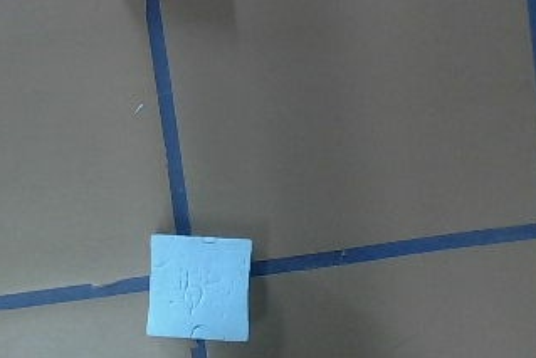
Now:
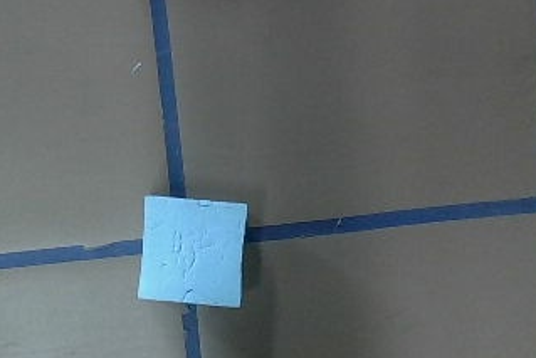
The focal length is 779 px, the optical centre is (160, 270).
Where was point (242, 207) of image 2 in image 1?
[247, 243]
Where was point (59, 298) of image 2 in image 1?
[69, 336]
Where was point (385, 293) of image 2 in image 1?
[392, 322]
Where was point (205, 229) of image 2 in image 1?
[211, 265]
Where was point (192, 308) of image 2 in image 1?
[201, 343]
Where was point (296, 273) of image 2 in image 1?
[302, 304]
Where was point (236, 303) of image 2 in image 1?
[243, 337]
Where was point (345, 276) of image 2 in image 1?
[351, 306]
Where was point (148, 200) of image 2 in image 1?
[154, 239]
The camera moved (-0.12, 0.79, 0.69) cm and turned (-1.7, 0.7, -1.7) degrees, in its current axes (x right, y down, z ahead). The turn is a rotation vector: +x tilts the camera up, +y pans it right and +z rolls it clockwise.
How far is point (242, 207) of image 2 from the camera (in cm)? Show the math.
Same point in image 1: (247, 243)
Lens distortion: small
Corrected for the turn = (247, 243) rotated by (1.7, -0.7, 1.7) degrees = (239, 222)
Parallax in y = 222 - 207 = 15 px
Pixels from centre = 222 - 270 = -48 px
Depth = (focal length * move down - pixels from centre * move ahead) / parallax = (779 * 0.79 - (-48) * 0.69) / 15 = (615.41 - (-33.12)) / 15 = 648.53 / 15 = 43.2 cm
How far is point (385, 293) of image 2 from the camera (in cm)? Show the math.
Same point in image 1: (392, 322)
Lens distortion: small
Corrected for the turn = (392, 322) rotated by (1.7, -0.7, 1.7) degrees = (380, 305)
Parallax in y = 305 - 293 = 12 px
Pixels from centre = 305 - 270 = 35 px
Depth = (focal length * move down - pixels from centre * move ahead) / parallax = (779 * 0.79 - 35 * 0.69) / 12 = (615.41 - 24.15) / 12 = 591.26 / 12 = 49.3 cm
